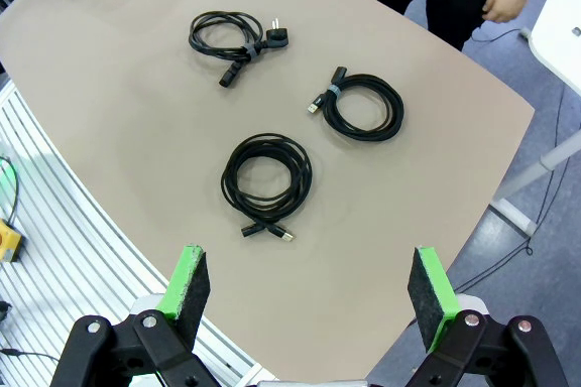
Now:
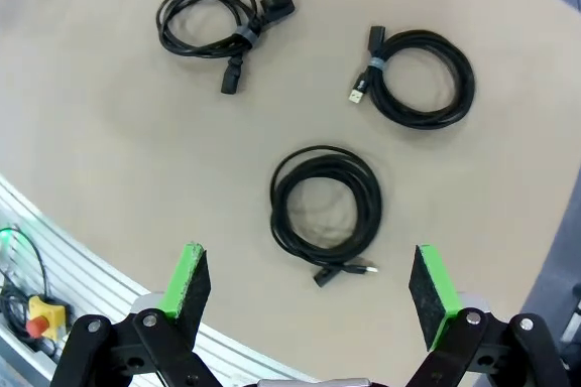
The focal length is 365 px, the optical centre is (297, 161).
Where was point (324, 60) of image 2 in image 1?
[297, 81]
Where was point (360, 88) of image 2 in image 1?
[317, 103]
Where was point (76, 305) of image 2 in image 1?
[31, 240]
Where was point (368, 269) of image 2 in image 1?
[286, 234]
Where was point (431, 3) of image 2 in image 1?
[386, 61]
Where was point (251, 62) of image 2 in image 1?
[246, 72]
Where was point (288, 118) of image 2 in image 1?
[260, 112]
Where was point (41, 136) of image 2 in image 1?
[72, 80]
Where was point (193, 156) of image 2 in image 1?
[182, 121]
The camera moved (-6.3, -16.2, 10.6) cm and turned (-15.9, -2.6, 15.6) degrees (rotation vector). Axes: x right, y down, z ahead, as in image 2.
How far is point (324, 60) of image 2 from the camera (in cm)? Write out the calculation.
Same point in image 1: (297, 81)
Lens distortion: small
Corrected for the turn = (297, 81) rotated by (15.9, 2.6, -15.6) degrees = (276, -33)
Parallax in y = -33 - 60 = -93 px
Pixels from centre = -33 - 161 = -194 px
Depth = (focal length * move down - pixels from centre * move ahead) / parallax = (365 * (-16.2) - (-194) * 10.6) / (-93) = (-5913 - (-2056.4)) / (-93) = -3856.6 / (-93) = 41.5 cm
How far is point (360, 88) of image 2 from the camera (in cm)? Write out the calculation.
Same point in image 1: (317, 103)
Lens distortion: small
Corrected for the turn = (317, 103) rotated by (15.9, 2.6, -15.6) degrees = (304, -14)
Parallax in y = -14 - 88 = -102 px
Pixels from centre = -14 - 161 = -175 px
Depth = (focal length * move down - pixels from centre * move ahead) / parallax = (365 * (-16.2) - (-175) * 10.6) / (-102) = (-5913 - (-1855)) / (-102) = -4058 / (-102) = 39.8 cm
